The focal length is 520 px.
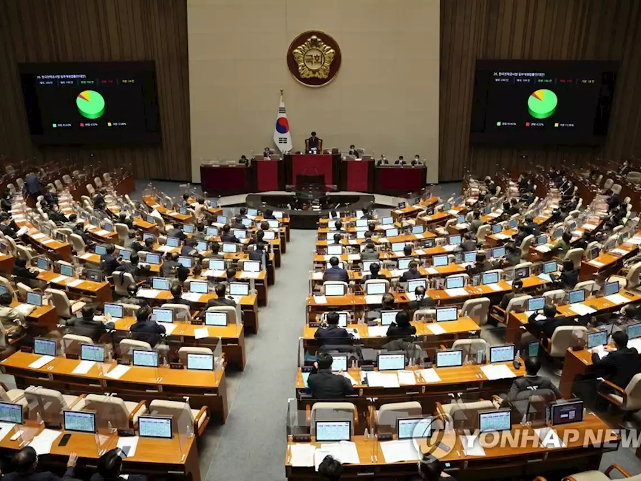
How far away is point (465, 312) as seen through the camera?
828 cm

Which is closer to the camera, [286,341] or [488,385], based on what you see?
[488,385]

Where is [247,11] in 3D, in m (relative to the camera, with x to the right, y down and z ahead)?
(-2.81, -8.78, 19.83)

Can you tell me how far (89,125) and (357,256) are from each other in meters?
15.3

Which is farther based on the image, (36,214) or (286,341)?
(36,214)

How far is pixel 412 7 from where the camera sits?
19.7m

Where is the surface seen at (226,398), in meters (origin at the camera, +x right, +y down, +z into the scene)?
(-1.30, 2.18, 7.13)

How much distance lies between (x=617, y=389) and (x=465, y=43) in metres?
17.1

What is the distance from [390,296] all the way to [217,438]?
3203mm

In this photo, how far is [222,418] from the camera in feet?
22.5

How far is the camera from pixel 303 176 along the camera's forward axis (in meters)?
19.6

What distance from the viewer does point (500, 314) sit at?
352 inches

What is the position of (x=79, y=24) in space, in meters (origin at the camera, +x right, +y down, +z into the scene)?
(-9.64, -8.64, 20.61)

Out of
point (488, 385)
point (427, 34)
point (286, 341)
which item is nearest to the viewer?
point (488, 385)

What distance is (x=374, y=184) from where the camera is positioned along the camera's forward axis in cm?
1962

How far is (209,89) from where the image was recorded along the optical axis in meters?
20.7

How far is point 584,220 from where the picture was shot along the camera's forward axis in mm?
13411

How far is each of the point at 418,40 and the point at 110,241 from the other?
13798 millimetres

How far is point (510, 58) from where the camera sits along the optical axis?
802 inches

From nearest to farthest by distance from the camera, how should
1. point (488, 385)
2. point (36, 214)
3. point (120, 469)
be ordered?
1. point (120, 469)
2. point (488, 385)
3. point (36, 214)

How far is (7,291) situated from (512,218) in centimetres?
1160

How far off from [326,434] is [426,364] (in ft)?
6.46

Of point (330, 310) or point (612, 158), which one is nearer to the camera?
point (330, 310)
